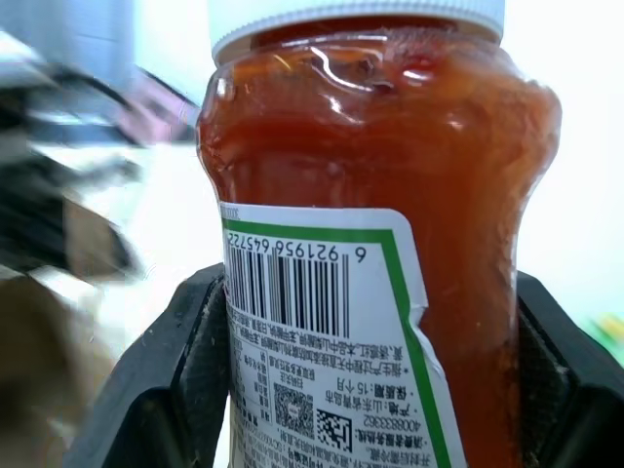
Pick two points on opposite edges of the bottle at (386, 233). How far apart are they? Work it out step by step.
Actual size ≈ 5.0 cm
Edges: (223, 233), (516, 233)
Apparent size = 516 - 223 = 293 px
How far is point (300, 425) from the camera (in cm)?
6.4
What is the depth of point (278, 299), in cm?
6.3
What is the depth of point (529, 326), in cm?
6.8
